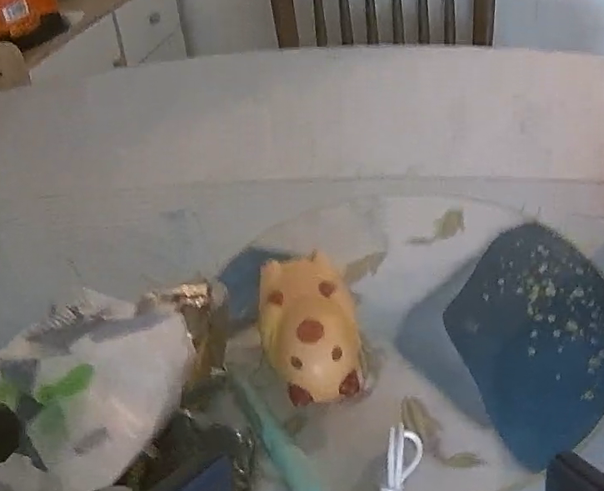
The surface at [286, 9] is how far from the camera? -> Roughly 119 cm
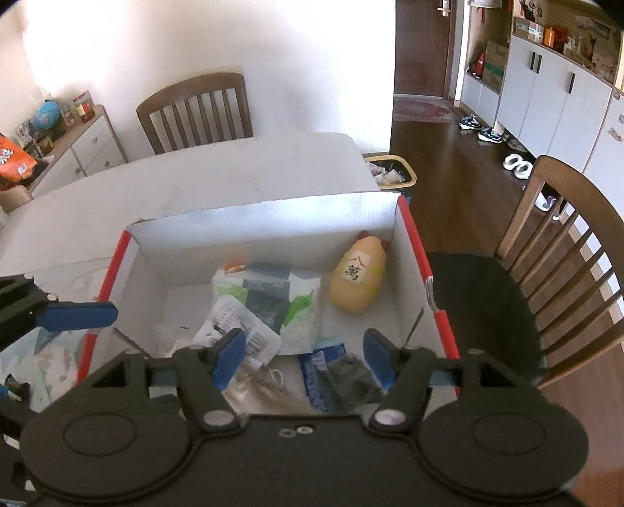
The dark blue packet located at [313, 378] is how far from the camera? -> Roughly 25 cm
